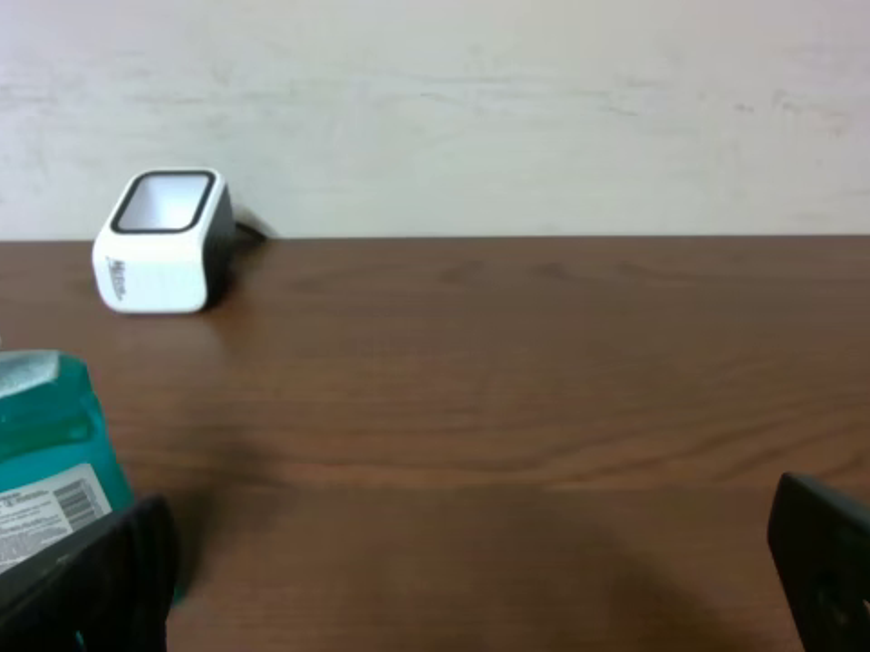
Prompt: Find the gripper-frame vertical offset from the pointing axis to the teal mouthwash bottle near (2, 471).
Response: Go 50 mm down.

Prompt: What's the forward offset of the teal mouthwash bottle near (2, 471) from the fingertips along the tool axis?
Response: Around 77 mm to go.

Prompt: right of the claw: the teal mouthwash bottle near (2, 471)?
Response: No

